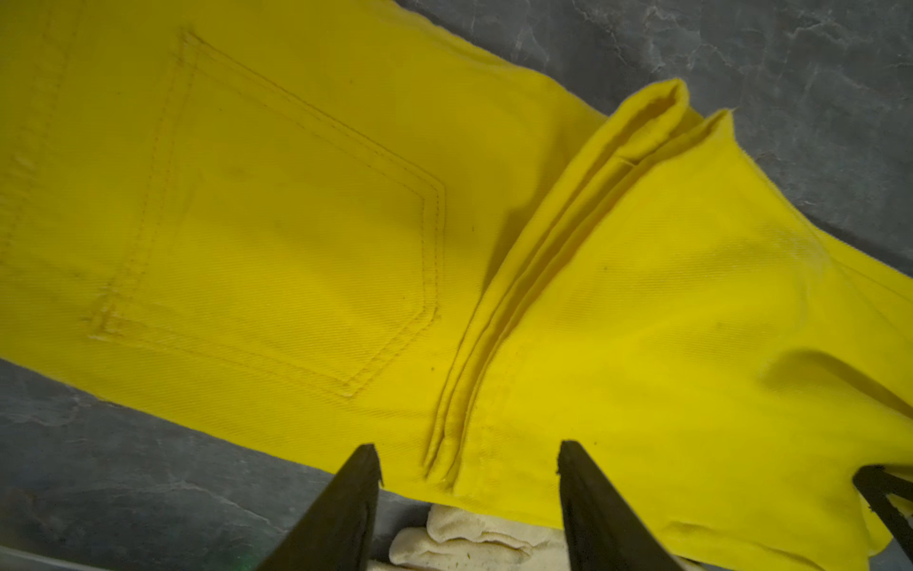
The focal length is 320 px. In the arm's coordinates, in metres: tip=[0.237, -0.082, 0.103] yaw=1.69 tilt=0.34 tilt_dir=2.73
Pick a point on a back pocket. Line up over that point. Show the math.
Back pocket: at (280, 272)
Going straight down, the gripper lands at: (434, 358)
Error right in the image ≈ -0.072 m
Error up in the image ≈ 0.044 m
Image right, in the arm's axes = (cos(yaw), sin(yaw)) = (cos(1.69), sin(1.69)) = (-0.119, 0.993)
Image up, in the arm's axes = (-sin(yaw), cos(yaw)) = (-0.993, -0.119)
Move = error right * image right + error up * image up = -0.072 * (-0.119, 0.993) + 0.044 * (-0.993, -0.119) = (-0.035, -0.077) m
New position = tip + move = (0.237, -0.082) + (-0.035, -0.077) = (0.202, -0.159) m
Length of the move = sqrt((-0.035)^2 + (-0.077)^2) = 0.085 m
Lined up already (within 0.02 m)? 0.085 >= 0.02, so no
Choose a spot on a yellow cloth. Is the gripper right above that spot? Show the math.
Yellow cloth: at (334, 239)
Going straight down, the gripper lands at: (434, 358)
Error right in the image ≈ -0.045 m
Error up in the image ≈ 0.059 m
Image right, in the arm's axes = (cos(yaw), sin(yaw)) = (cos(1.69), sin(1.69)) = (-0.119, 0.993)
Image up, in the arm's axes = (-sin(yaw), cos(yaw)) = (-0.993, -0.119)
Move = error right * image right + error up * image up = -0.045 * (-0.119, 0.993) + 0.059 * (-0.993, -0.119) = (-0.053, -0.052) m
New position = tip + move = (0.237, -0.082) + (-0.053, -0.052) = (0.184, -0.134) m
Length of the move = sqrt((-0.053)^2 + (-0.052)^2) = 0.074 m
Lined up (within 0.02 m)? 0.074 >= 0.02, so no
